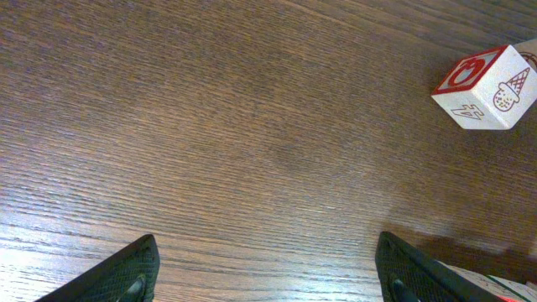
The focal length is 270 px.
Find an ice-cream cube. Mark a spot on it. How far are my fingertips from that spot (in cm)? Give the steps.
Where the fingertips would meet: pixel (266, 248), depth ≈ 9.5 cm
Ice-cream cube: pixel (487, 88), depth ≈ 13.2 cm
Forward = object depth - fingertip depth = 13.2 - 9.5 = 3.7 cm
Right of the fingertips ≈ 10.8 cm
Down from the fingertips ≈ -6.5 cm
Straight-line distance = √(forward² + right² + down²) = √(3.7² + 10.8² + (-6.5)²) = 13.1 cm
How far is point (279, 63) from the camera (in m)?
0.148
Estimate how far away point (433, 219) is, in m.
0.169
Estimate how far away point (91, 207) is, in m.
0.144
